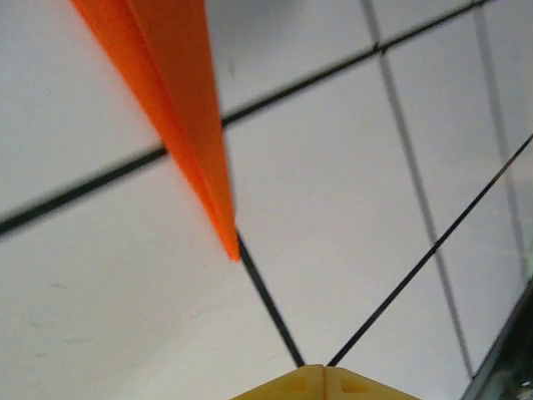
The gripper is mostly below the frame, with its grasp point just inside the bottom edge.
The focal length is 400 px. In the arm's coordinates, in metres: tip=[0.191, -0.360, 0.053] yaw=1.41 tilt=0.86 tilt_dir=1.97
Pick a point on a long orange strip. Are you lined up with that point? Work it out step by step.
Long orange strip: pixel (153, 39)
Going straight down, the gripper lands at: (222, 346)
Offset right in the picture ≈ -0.021 m
Offset up in the picture ≈ 0.088 m
Picture right, in the arm's axes = (cos(yaw), sin(yaw)) = (cos(1.41), sin(1.41)) = (0.160, 0.987)
Picture up, in the arm's axes = (-sin(yaw), cos(yaw)) = (-0.987, 0.160)
Move = offset right × picture right + offset up × picture up = -0.021 × (0.160, 0.987) + 0.088 × (-0.987, 0.160) = (-0.090, -0.007) m
Goal = tip + move = (0.191, -0.360) + (-0.090, -0.007) = (0.101, -0.367) m
Length of the move = √((-0.090)² + (-0.007)²) = 0.090 m
Lined up (within 0.02 m)? 0.090 ≥ 0.02, so no
